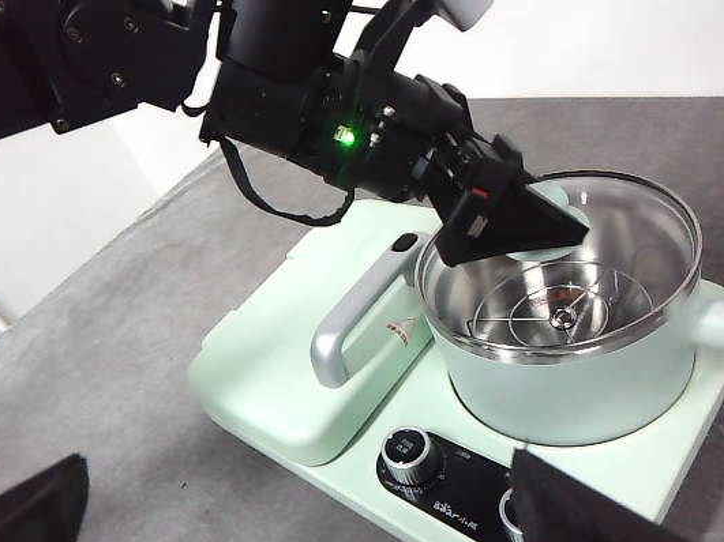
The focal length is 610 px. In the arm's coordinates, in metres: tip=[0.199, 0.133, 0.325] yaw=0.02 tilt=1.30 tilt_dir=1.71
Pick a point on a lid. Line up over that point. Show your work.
Lid: at (562, 313)
Spot straight below the gripper: below the image
Error right in the image ≈ 0.098 m
Error up in the image ≈ 0.227 m
Image right, in the arm's axes = (cos(yaw), sin(yaw)) = (cos(0.02), sin(0.02)) = (1.000, 0.020)
Image up, in the arm's axes = (-sin(yaw), cos(yaw)) = (-0.020, 1.000)
Move = error right × image right + error up × image up = 0.098 × (1.000, 0.020) + 0.227 × (-0.020, 1.000) = (0.093, 0.229) m
Target = tip + move = (0.199, 0.133) + (0.093, 0.229) = (0.292, 0.362) m
Distance to move = √(0.093² + 0.229²) = 0.247 m
Lined up before moving (within 0.02 m)? 0.247 ≥ 0.02, so no
